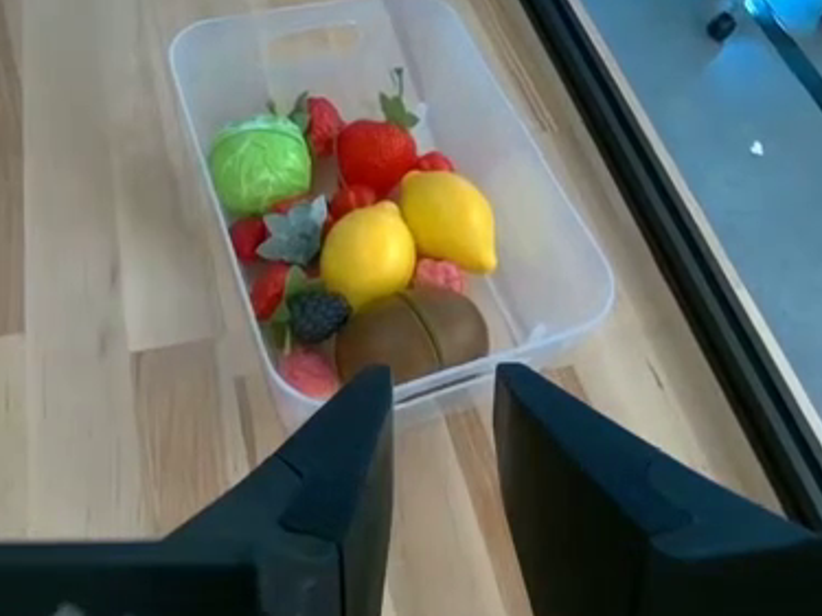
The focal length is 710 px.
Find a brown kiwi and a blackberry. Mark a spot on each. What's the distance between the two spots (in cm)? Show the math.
Brown kiwi: pixel (415, 338), depth ≈ 29.3 cm
Blackberry: pixel (318, 316), depth ≈ 30.9 cm
Offset in the image plane ≈ 4.2 cm
Depth offset = 30.9 - 29.3 = 1.6 cm
Straight-line distance = sqrt(offset in the image plane^2 + depth offset^2) = sqrt(4.2^2 + 1.6^2) = 4.5 cm
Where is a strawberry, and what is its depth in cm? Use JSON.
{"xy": [373, 154], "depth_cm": 35.3}
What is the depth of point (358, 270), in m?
0.315
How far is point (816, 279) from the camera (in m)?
1.466
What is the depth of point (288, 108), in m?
0.398
